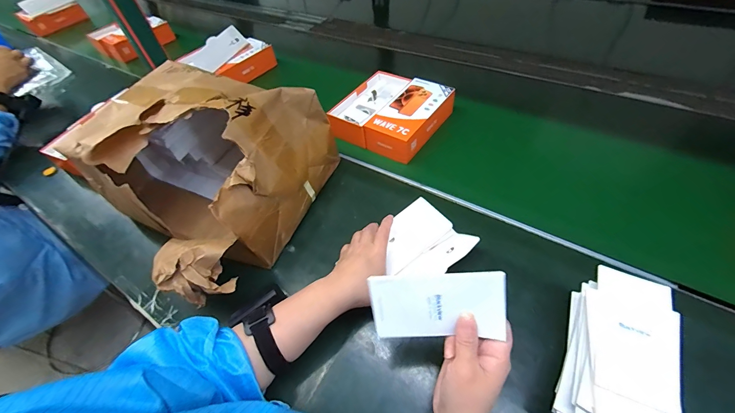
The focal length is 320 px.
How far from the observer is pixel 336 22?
99.2 centimetres

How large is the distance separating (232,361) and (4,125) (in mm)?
799

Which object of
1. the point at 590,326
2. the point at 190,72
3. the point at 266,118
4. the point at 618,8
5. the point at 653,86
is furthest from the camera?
the point at 618,8

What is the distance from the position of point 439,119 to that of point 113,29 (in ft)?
3.603

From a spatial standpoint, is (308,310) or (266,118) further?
(266,118)

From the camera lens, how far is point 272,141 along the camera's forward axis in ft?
1.511

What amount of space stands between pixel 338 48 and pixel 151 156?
1.919 feet

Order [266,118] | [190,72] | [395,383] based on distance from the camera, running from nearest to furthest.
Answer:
[395,383] < [266,118] < [190,72]

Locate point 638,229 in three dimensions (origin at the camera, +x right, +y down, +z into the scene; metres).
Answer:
(0.403, 0.034, 0.481)

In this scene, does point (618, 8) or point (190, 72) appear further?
point (618, 8)

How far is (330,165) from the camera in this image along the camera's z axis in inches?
22.71

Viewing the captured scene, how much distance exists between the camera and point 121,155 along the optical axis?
421 millimetres

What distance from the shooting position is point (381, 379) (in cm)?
38.8

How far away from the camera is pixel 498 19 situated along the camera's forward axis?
3.772 ft

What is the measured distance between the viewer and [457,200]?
0.531 m

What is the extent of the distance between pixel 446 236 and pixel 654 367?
0.250 meters

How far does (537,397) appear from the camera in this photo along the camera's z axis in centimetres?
35.7

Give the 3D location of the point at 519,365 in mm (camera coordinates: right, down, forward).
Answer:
(178, 186, 378)

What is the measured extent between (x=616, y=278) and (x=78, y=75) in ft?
4.458

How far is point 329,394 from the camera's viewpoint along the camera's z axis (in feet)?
1.266

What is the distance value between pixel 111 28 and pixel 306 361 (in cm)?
123.2

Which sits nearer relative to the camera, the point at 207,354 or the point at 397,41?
the point at 207,354

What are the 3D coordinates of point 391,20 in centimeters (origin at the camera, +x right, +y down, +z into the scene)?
(10.0, -78.2, 136.0)
